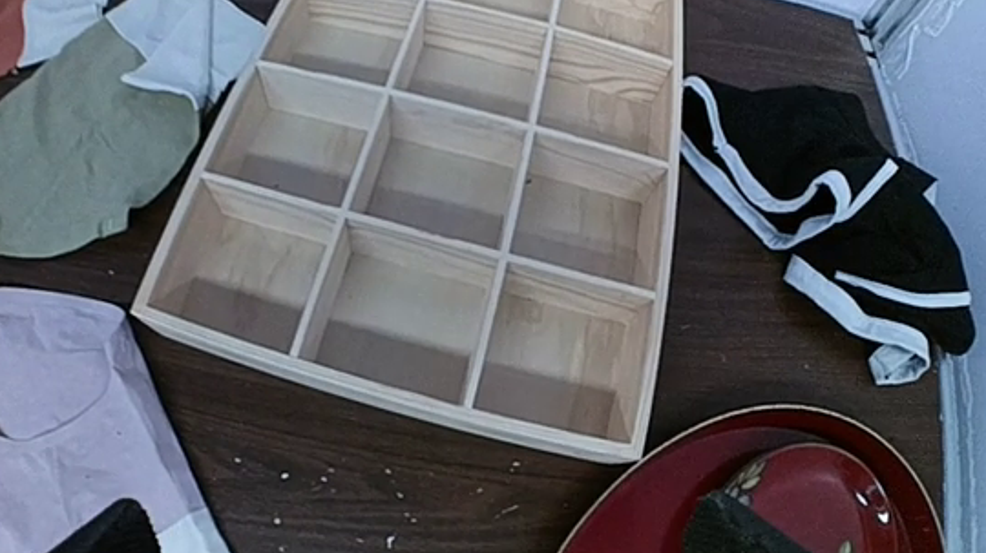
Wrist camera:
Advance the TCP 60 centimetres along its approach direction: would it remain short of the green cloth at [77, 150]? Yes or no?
no

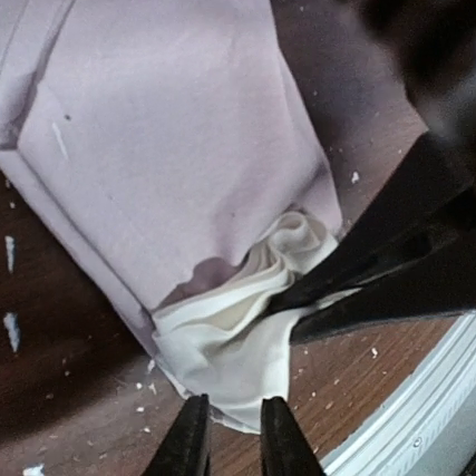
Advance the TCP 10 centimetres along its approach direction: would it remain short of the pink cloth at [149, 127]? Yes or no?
no

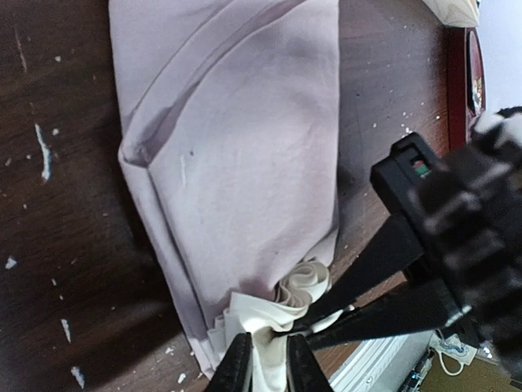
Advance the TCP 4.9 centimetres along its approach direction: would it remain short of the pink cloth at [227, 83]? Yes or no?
no

